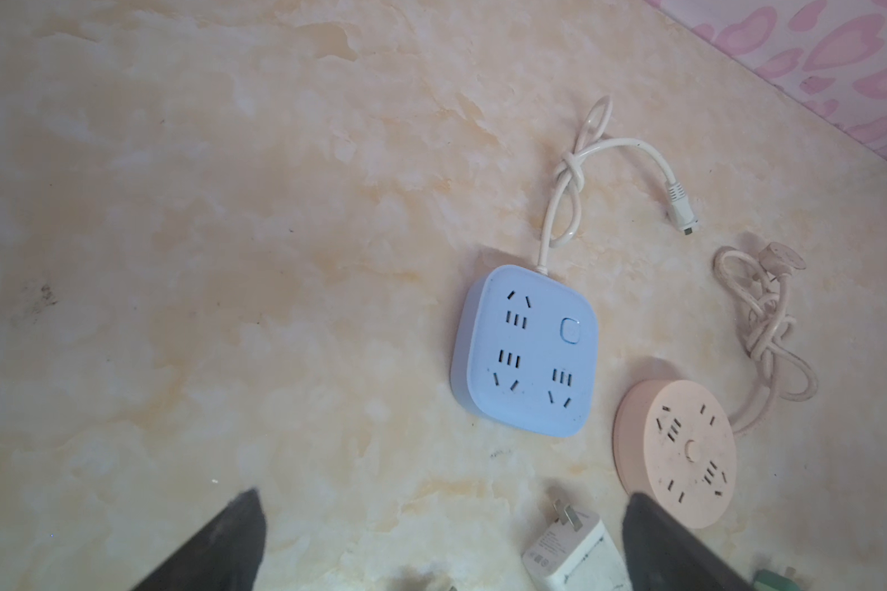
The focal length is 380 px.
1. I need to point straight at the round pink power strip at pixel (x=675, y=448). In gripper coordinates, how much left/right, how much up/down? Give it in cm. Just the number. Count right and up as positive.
(17.4, -12.9)
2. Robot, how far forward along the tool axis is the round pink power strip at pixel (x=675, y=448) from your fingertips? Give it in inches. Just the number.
5.5
